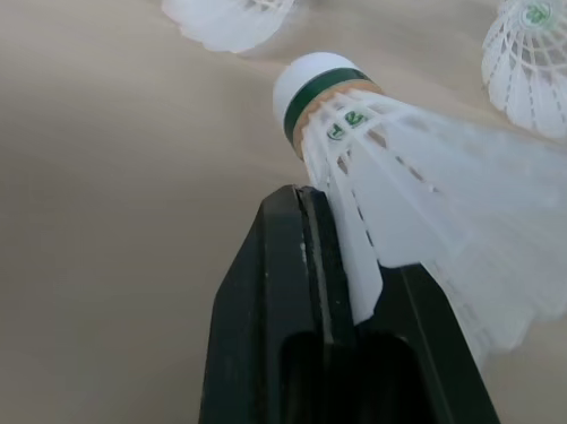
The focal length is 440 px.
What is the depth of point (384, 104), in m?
0.098
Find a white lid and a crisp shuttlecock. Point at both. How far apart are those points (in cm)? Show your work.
White lid: at (309, 66), depth ≈ 11.4 cm
Crisp shuttlecock: at (558, 66), depth ≈ 16.0 cm
Offset in the image plane ≈ 9.6 cm
Depth offset = 16.0 - 11.4 = 4.6 cm
Straight-line distance = sqrt(offset in the image plane^2 + depth offset^2) = sqrt(9.6^2 + 4.6^2) = 10.6 cm
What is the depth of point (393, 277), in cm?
6.5
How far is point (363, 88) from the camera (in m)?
0.107
